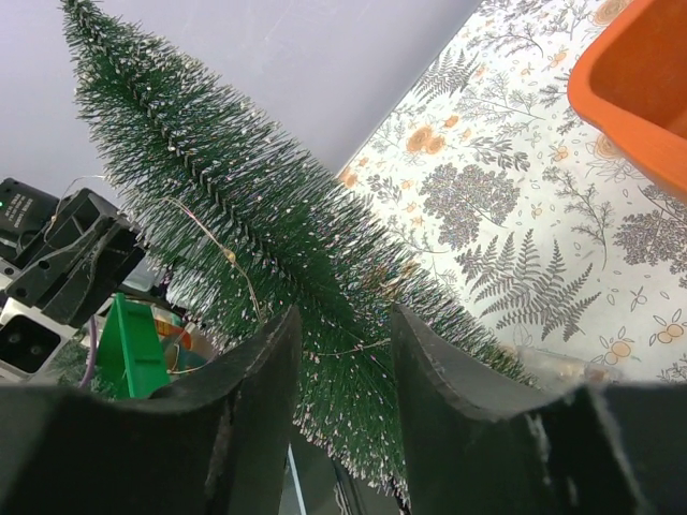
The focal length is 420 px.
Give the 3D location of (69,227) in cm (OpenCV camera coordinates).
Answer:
(-22.1, -2.7, 33.0)

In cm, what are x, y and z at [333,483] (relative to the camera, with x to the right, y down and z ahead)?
(-1.6, 24.3, 45.9)

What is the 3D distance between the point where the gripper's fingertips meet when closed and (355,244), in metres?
0.058

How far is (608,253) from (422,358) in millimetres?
330

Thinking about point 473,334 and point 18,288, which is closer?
point 473,334

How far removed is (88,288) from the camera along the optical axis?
1.086 ft

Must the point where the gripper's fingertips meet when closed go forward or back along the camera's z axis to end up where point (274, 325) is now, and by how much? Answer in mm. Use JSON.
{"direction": "back", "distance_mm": 29}

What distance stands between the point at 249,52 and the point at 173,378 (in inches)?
20.79

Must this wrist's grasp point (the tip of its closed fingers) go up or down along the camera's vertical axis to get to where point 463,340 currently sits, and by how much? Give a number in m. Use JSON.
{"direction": "down", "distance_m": 0.022}

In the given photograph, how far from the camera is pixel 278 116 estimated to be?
2.433 ft

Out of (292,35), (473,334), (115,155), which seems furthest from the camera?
(292,35)

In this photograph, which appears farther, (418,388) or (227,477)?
(418,388)

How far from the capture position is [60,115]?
643 mm

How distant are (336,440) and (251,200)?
125mm

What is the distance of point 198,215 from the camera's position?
183 mm

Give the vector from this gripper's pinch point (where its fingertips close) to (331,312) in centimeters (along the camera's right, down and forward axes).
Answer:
(-0.6, 0.4, 4.9)

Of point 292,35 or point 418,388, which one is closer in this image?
point 418,388

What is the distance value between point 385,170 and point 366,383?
1.605 ft

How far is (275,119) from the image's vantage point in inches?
29.32

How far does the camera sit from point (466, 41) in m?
0.635

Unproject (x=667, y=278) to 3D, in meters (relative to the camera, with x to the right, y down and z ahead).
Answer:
(0.240, 0.012, 0.312)

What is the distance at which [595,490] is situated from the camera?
32mm

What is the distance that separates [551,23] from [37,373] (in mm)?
664

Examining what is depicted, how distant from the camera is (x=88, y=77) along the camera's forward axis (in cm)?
17.4

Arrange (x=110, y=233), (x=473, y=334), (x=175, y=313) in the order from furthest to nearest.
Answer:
(x=175, y=313), (x=110, y=233), (x=473, y=334)

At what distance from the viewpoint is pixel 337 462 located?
1.529 ft

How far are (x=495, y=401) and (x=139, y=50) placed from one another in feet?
0.630
